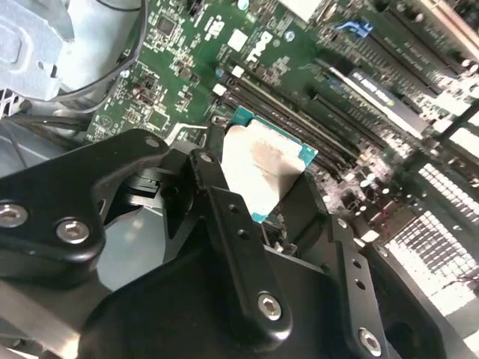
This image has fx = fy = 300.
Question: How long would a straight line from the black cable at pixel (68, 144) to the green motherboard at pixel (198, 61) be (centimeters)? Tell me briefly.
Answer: 16.2 cm or so.

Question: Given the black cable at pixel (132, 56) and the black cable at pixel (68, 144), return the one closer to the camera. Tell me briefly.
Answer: The nearer one is the black cable at pixel (132, 56).

